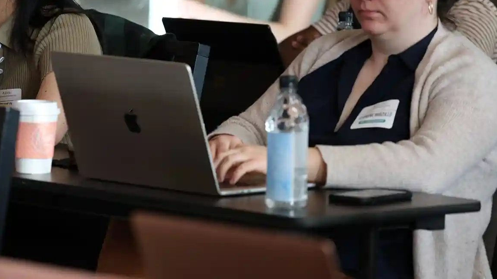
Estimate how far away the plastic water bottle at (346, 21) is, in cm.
574.6
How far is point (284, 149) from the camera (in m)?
3.424
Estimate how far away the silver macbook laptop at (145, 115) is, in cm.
368.2
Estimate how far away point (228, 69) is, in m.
5.496
